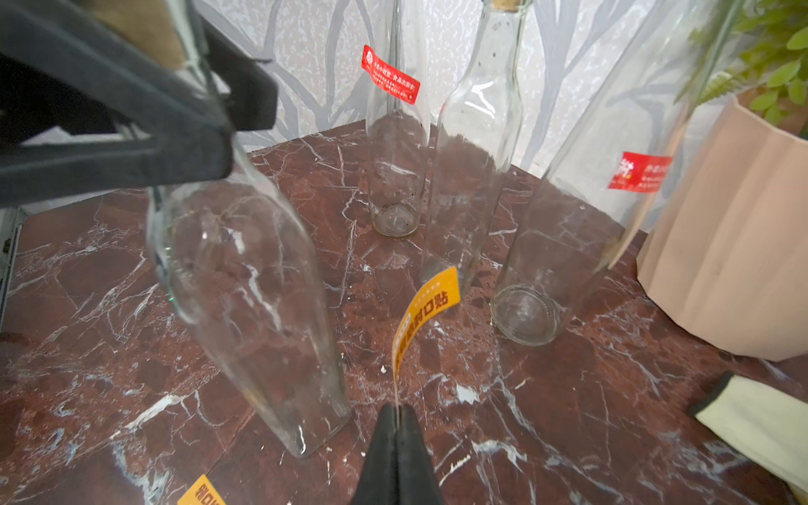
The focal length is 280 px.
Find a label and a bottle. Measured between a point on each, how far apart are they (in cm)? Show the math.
Label: pixel (391, 79), depth ≈ 27.0 cm
Bottle: pixel (481, 112), depth ≈ 19.7 cm
Gap in the image plane ≈ 9.0 cm
Depth gap = 27.0 − 19.7 = 7.3 cm
Total distance = √(gap in the image plane² + depth gap²) = √(9.0² + 7.3²) = 11.6 cm
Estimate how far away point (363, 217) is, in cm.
42.3
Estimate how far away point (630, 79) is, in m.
0.158
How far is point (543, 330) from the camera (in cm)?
27.4
